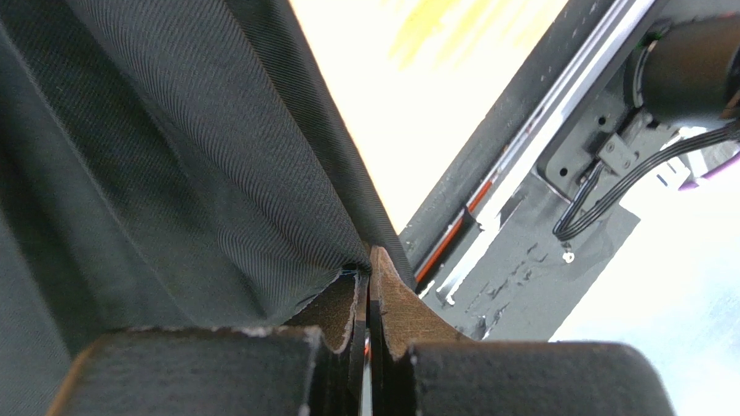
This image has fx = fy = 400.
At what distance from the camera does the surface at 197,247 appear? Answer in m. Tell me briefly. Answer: 0.212 m from the camera.
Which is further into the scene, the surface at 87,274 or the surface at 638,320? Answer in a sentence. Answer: I'd go with the surface at 638,320.
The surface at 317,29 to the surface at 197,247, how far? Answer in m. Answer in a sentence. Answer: I'd say 0.131 m.
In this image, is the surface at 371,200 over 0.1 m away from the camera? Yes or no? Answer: Yes
